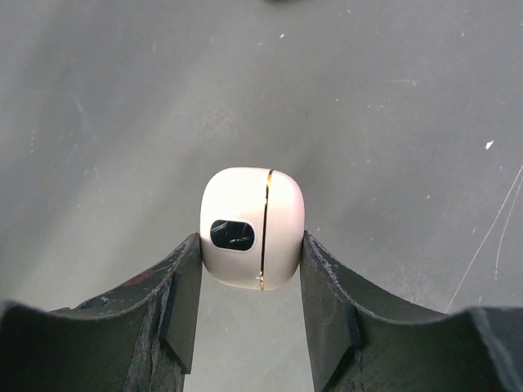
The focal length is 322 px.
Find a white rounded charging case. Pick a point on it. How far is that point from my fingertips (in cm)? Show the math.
Where the fingertips would meet: at (253, 242), depth ≈ 14.9 cm
White rounded charging case: at (251, 221), depth ≈ 12.7 cm
Ahead = object depth - fingertip depth = 12.7 - 14.9 = -2.2 cm
Right of the fingertips ≈ 0.0 cm
Down from the fingertips ≈ -1.1 cm
Distance = sqrt(ahead^2 + right^2 + down^2) = sqrt((-2.2)^2 + 0.0^2 + (-1.1)^2) = 2.5 cm
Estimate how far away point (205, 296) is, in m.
0.268
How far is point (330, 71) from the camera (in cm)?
24.1
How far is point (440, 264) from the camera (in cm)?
22.4
